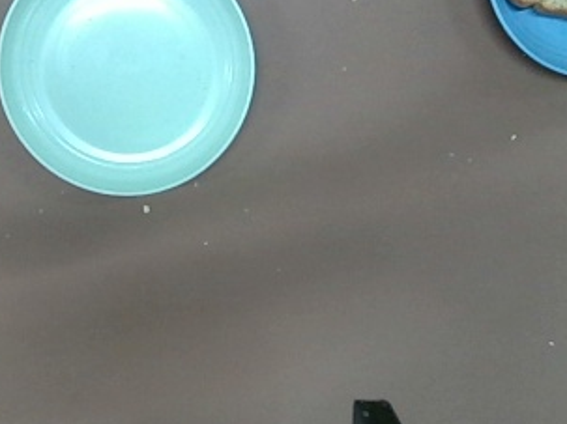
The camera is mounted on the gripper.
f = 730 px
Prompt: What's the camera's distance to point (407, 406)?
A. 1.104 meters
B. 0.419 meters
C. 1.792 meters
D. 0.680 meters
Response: D.

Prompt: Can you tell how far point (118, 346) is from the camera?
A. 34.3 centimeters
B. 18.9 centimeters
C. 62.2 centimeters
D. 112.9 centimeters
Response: C.

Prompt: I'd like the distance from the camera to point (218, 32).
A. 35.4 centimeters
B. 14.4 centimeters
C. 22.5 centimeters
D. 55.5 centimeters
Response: D.

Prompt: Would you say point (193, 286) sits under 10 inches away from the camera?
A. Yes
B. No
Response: B.

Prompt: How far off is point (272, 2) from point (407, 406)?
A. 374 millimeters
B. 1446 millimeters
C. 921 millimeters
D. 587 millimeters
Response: A.

